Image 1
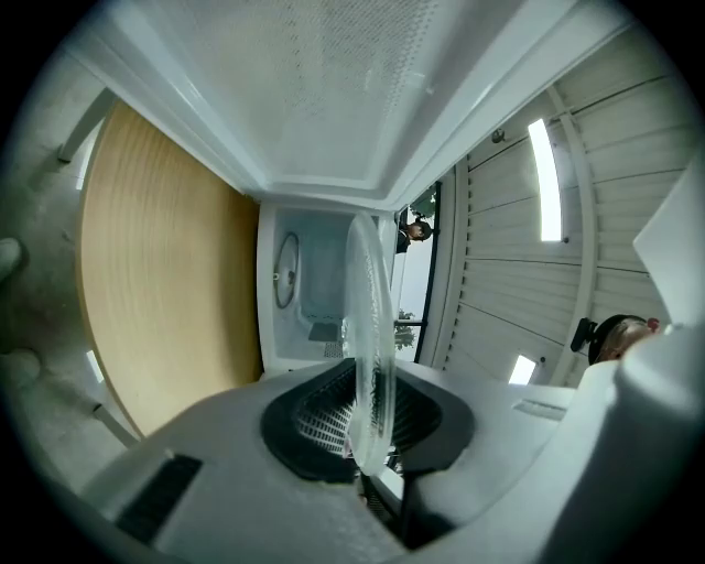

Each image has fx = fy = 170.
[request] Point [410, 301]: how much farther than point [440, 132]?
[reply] 112.5 inches
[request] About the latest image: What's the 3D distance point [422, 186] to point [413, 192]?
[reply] 0.6 inches
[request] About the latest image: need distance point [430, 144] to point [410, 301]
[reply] 119.3 inches
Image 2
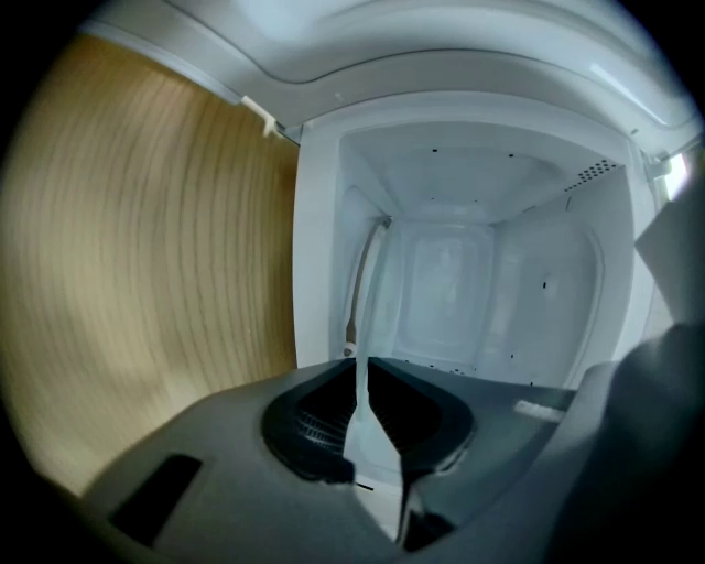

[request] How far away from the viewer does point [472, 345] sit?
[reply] 11.1 inches
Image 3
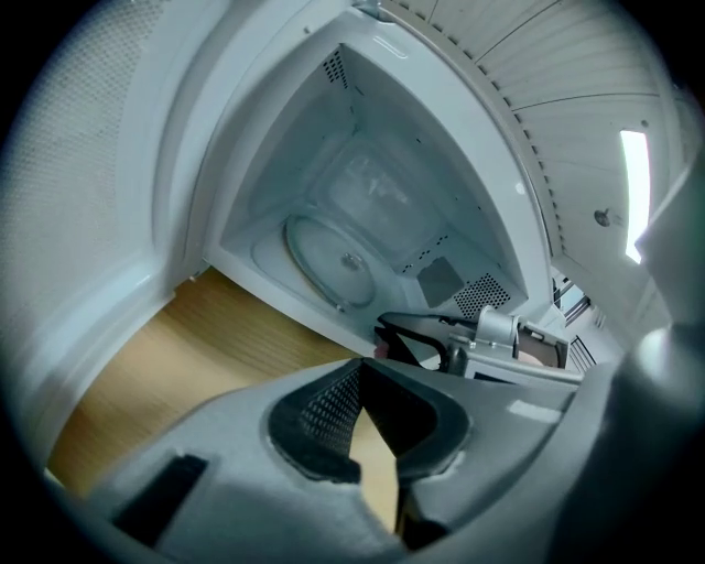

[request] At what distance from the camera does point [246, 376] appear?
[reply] 4.8 inches
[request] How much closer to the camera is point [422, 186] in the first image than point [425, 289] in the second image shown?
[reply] 5.7 inches
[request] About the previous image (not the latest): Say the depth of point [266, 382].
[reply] 2.6 inches
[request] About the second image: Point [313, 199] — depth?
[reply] 3.4 inches
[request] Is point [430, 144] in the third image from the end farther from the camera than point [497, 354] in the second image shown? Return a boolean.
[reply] False
